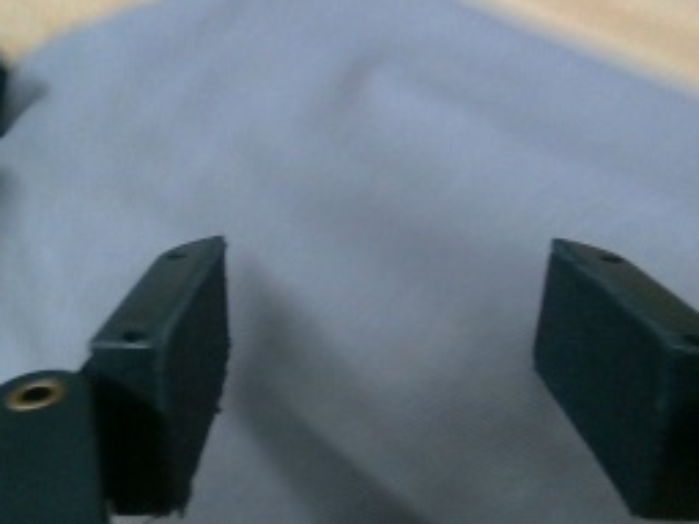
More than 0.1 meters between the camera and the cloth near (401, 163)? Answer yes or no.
yes
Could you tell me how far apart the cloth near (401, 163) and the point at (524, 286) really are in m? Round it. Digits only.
0.05
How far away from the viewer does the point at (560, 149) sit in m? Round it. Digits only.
0.19
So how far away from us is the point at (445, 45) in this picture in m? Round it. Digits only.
0.22
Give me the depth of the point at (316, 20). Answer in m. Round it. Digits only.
0.23
